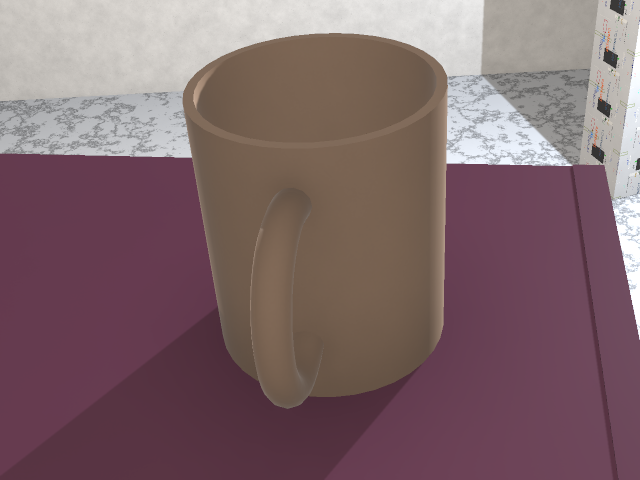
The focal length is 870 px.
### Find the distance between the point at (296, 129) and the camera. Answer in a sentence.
The point at (296, 129) appears at a camera distance of 28.7cm.

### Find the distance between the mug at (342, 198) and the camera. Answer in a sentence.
The mug at (342, 198) appears at a camera distance of 22.1cm.

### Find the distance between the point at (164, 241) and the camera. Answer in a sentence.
The point at (164, 241) appears at a camera distance of 33.5cm.

